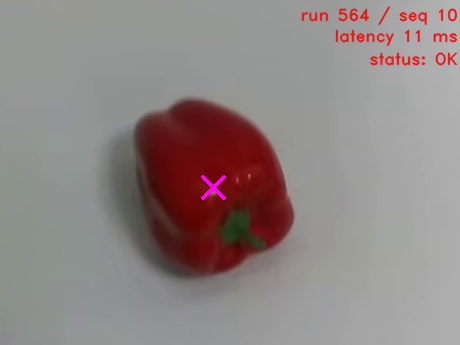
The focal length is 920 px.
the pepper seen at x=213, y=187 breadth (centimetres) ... 7
